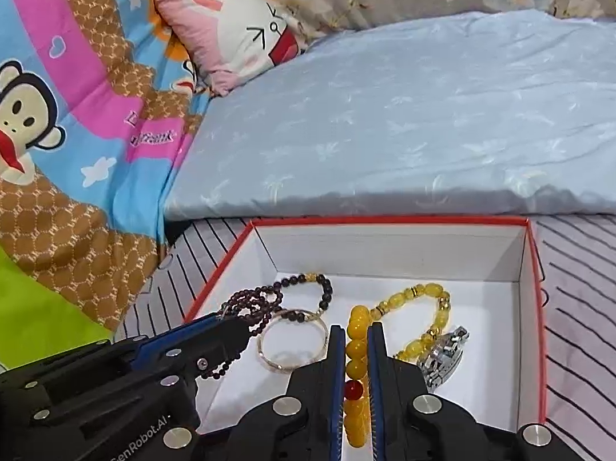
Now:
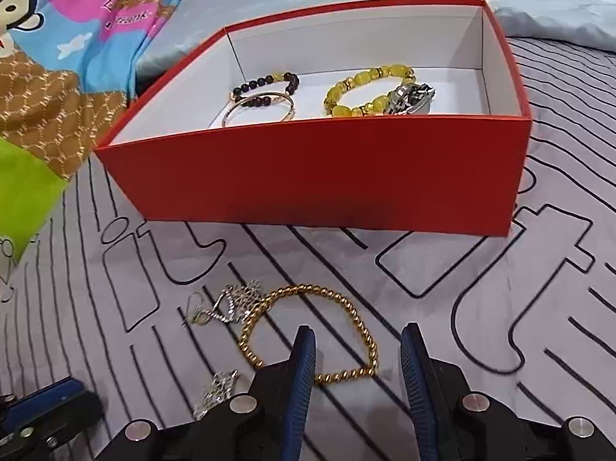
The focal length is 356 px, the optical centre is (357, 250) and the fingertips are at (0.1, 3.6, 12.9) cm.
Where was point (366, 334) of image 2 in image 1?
out of view
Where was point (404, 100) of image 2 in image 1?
[436, 359]
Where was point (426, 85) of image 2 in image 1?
[460, 329]
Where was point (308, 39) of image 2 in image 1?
[341, 244]
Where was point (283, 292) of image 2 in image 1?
out of view
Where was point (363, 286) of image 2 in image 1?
out of view
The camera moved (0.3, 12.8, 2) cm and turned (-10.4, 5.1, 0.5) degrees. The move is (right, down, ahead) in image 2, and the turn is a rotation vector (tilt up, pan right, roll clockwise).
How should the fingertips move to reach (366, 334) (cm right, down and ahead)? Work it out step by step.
Match in image 1: out of view, so can't triangulate
Depth ≈ 14.4 cm
Right of the camera = (x − centre x) × depth / focal length = (366 − 357) × 14.4 / 356 = 0.4 cm
Down from the camera = (y − centre y) × depth / focal length = (334 − 250) × 14.4 / 356 = 3.4 cm
Offset = (right, down, depth) − fingertips = (0.4, 3.4, 14.4) − (0.1, 3.6, 12.9) = (0.3, -0.2, 1.5) cm
Is that point where the fingertips would close? maybe
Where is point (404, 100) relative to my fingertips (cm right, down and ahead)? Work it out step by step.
Match in image 1: (436, 359)
Lens distortion: too large to triangulate
Depth ≈ 22.1 cm
Right of the camera ≈ 3.1 cm
Down from the camera ≈ -10.0 cm
Offset = (right, down, depth) − fingertips = (3.1, -10.0, 22.1) − (0.1, 3.6, 12.9) = (3.0, -13.6, 9.2) cm
Is that point where the fingertips would close? no
